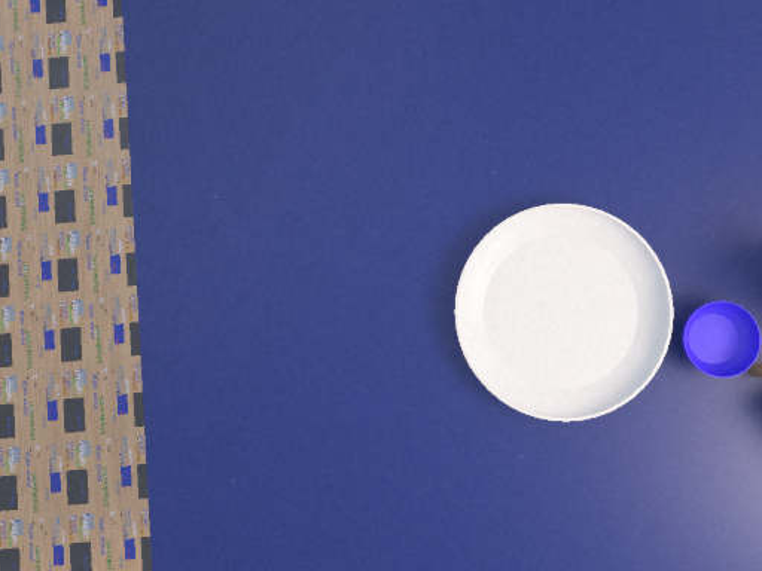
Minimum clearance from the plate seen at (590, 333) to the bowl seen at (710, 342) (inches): 0.5
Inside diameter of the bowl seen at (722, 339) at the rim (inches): 3.3
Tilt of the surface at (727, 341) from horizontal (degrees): 0
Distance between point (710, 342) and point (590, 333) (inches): 5.5
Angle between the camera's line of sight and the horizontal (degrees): 82
